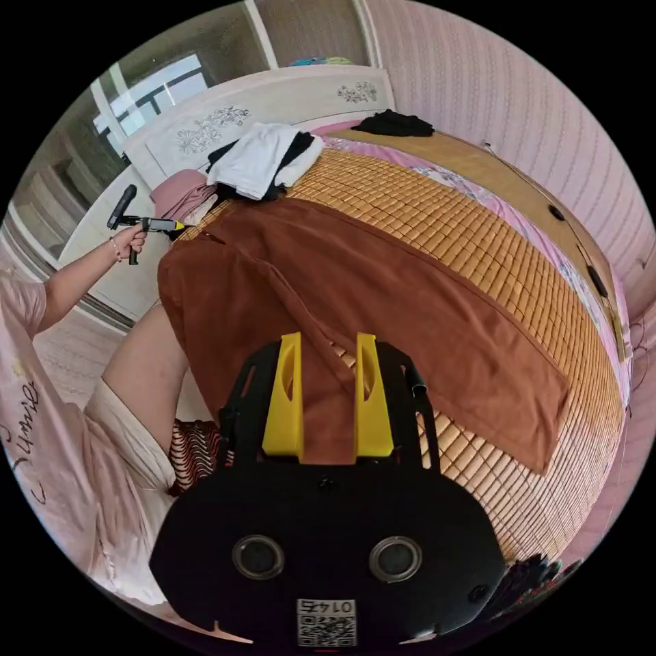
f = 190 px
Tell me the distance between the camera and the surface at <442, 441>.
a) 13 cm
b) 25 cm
b) 25 cm
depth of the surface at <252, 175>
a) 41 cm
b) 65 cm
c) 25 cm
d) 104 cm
a) 41 cm
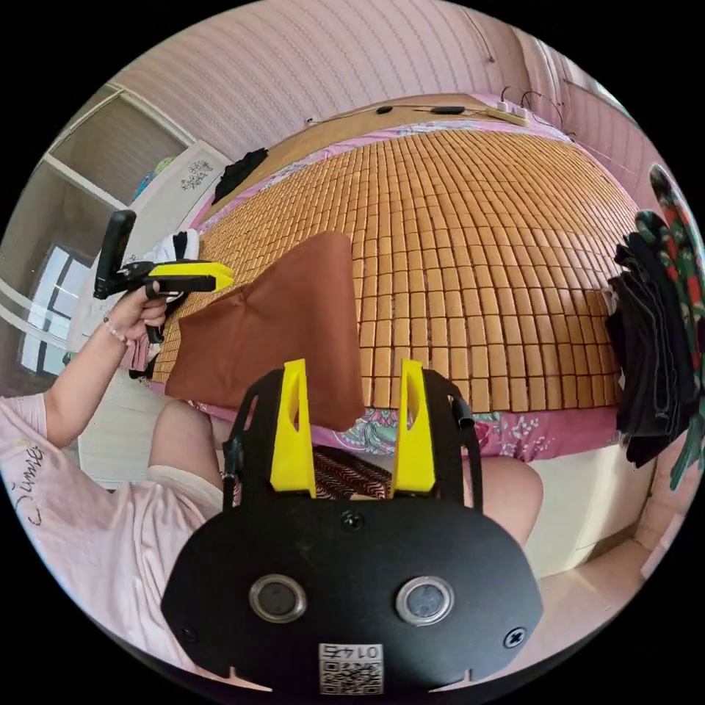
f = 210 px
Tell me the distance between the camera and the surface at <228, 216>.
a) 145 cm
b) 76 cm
b) 76 cm
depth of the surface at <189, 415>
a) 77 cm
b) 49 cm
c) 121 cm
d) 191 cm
b) 49 cm
